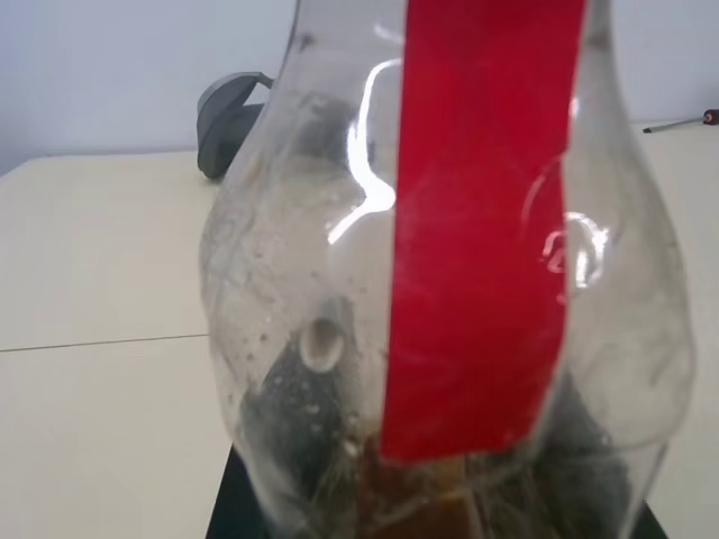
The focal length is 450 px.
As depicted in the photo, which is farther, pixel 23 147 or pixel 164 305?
pixel 23 147

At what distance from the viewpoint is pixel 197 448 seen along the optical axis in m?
0.203

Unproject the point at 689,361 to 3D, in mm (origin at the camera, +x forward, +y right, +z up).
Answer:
(171, 129, -35)

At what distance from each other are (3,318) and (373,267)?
0.934 feet

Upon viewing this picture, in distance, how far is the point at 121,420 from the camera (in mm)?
220

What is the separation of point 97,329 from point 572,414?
11.09 inches

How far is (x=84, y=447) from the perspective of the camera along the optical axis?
207mm

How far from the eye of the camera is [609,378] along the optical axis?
0.151 metres

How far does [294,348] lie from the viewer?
16.7cm

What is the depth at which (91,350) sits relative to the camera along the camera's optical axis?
10.55 inches

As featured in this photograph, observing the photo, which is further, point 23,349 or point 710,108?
point 710,108

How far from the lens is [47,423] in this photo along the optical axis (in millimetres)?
220

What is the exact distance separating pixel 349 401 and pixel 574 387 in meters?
0.074

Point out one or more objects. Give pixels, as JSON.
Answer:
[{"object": "red strip", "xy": [479, 226]}]

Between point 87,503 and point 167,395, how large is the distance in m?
0.061

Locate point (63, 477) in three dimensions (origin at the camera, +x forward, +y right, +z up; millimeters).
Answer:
(194, -132, -92)

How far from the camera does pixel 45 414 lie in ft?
0.740
